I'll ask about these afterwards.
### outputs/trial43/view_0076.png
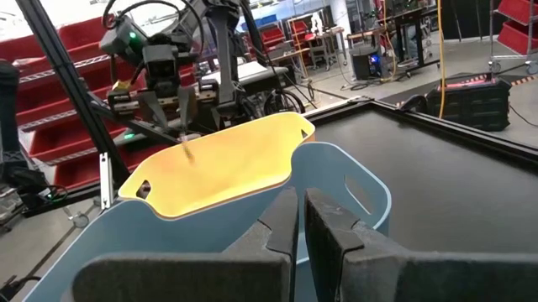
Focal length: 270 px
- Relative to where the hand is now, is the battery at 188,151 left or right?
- Left
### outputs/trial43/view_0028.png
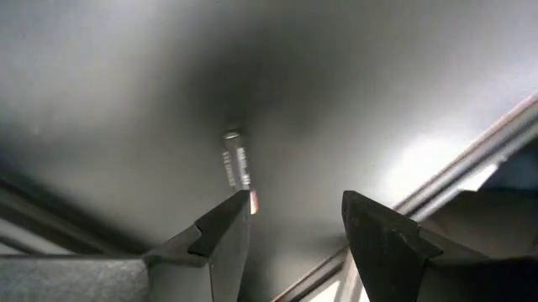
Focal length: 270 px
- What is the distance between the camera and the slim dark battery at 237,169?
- 15.5 cm
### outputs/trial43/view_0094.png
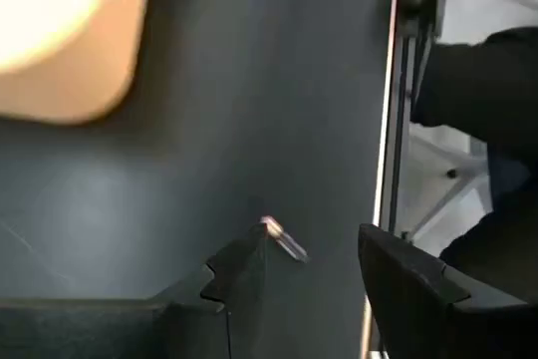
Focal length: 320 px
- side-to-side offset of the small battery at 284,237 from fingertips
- 0.9 cm to the left
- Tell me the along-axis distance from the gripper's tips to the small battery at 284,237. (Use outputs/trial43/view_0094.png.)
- 13.7 cm
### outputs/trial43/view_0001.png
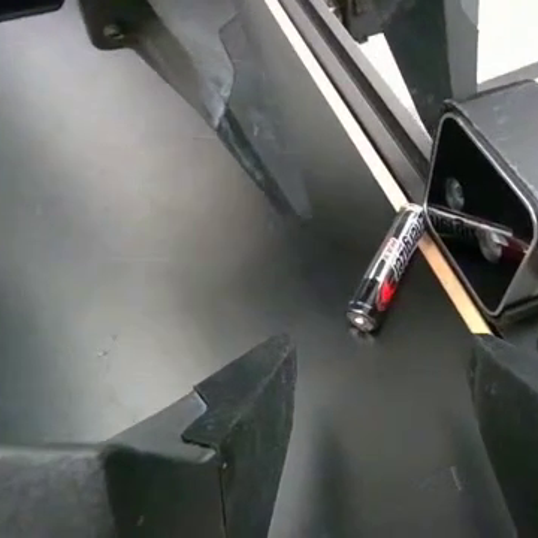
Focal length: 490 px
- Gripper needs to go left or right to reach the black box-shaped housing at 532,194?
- Right
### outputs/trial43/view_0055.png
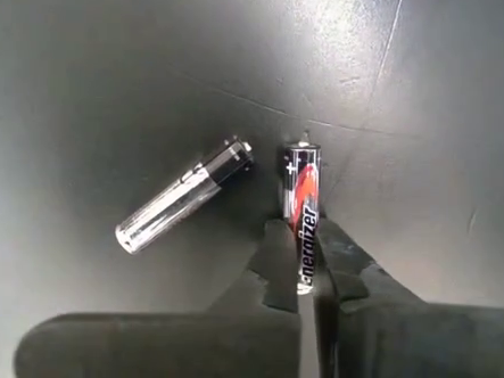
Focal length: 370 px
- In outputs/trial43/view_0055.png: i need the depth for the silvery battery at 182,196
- 10.7 cm
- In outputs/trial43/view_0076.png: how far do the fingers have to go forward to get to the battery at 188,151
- 38.9 cm
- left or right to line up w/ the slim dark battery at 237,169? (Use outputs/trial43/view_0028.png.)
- Left
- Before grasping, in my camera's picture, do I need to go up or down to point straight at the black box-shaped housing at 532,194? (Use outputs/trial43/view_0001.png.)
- Up
